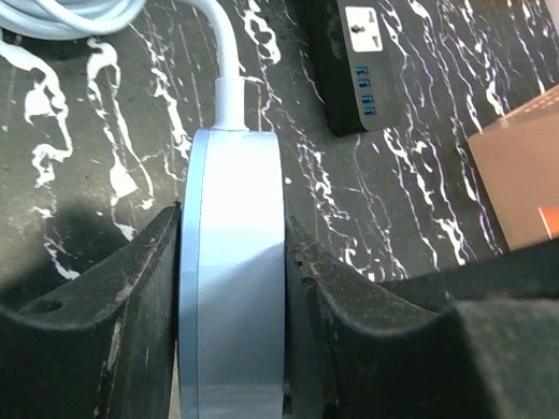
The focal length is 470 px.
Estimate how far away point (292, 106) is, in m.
0.352
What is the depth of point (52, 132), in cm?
25.3
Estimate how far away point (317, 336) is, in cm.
8.0
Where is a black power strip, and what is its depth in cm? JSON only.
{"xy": [355, 70], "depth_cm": 34.7}
